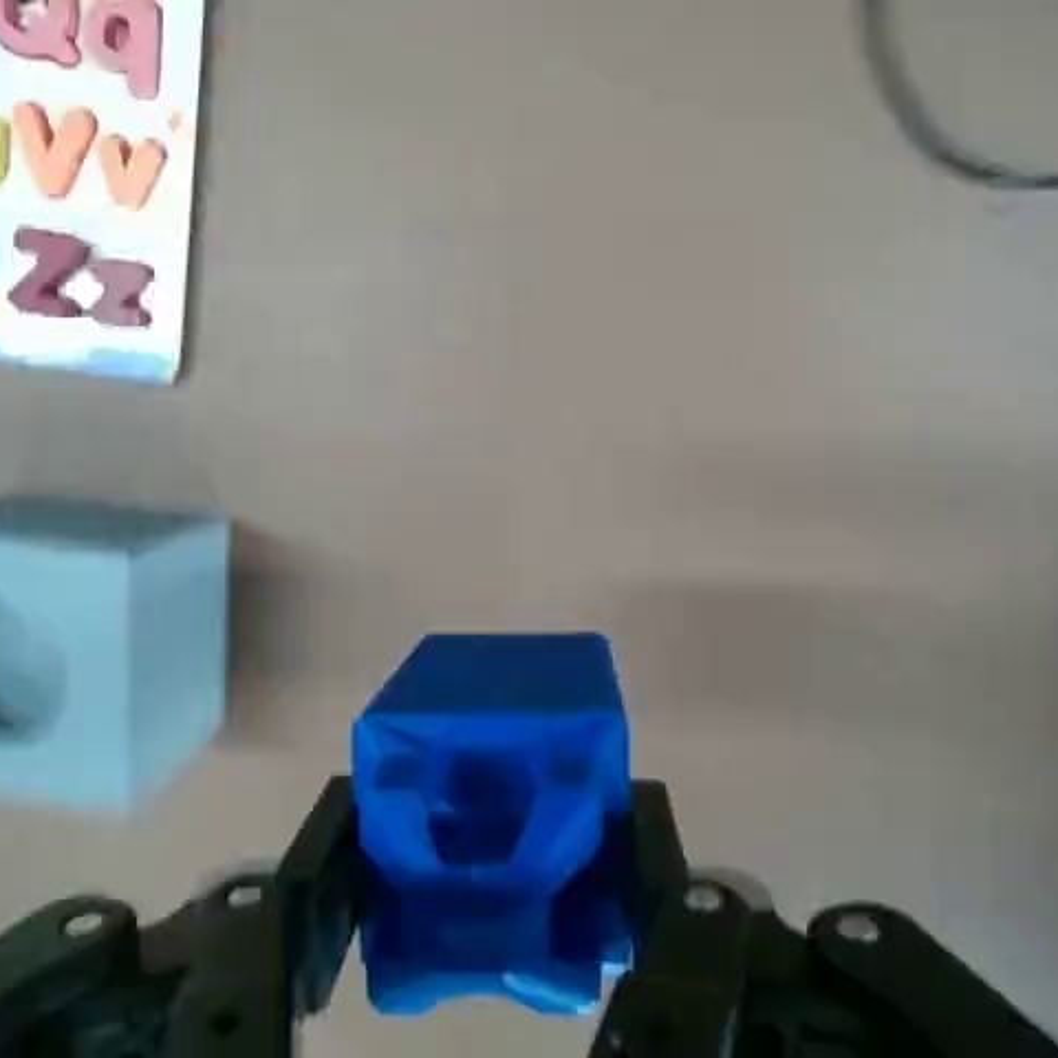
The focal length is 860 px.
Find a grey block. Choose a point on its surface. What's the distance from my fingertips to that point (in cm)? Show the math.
Where the fingertips would meet: pixel (500, 818), depth ≈ 15.6 cm
Grey block: pixel (38, 651), depth ≈ 29.2 cm
Forward = object depth − fingertip depth = 29.2 − 15.6 = 13.6 cm
Right of the fingertips ≈ -16.7 cm
Down from the fingertips ≈ -1.3 cm
Straight-line distance = √(forward² + right² + down²) = √(13.6² + (-16.7)² + (-1.3)²) = 21.6 cm
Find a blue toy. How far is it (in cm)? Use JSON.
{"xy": [490, 816], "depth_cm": 13.5}
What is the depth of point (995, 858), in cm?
36.8
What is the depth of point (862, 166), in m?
0.318
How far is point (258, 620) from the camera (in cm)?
36.1
